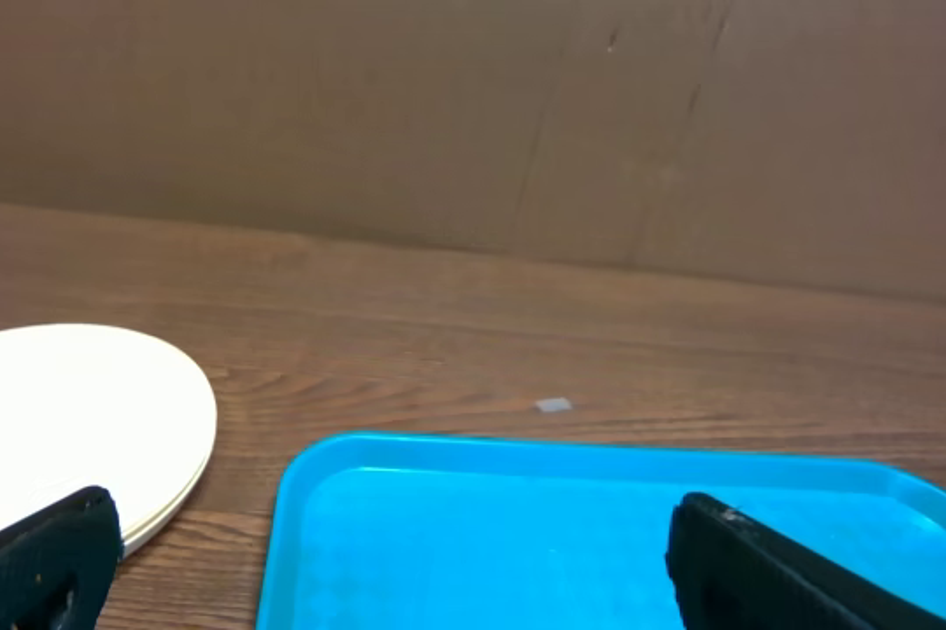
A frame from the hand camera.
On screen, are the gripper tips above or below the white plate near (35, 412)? Below
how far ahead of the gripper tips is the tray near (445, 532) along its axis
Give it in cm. 14.7 centimeters
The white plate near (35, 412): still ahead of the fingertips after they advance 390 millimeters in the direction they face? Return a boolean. False
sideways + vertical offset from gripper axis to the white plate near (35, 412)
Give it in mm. 210 millimeters to the left / 123 millimeters down
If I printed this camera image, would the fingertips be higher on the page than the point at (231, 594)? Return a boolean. True
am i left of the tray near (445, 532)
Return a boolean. True
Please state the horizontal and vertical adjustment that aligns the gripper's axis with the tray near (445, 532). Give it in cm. 2.7 centimeters to the right / 16.1 centimeters down
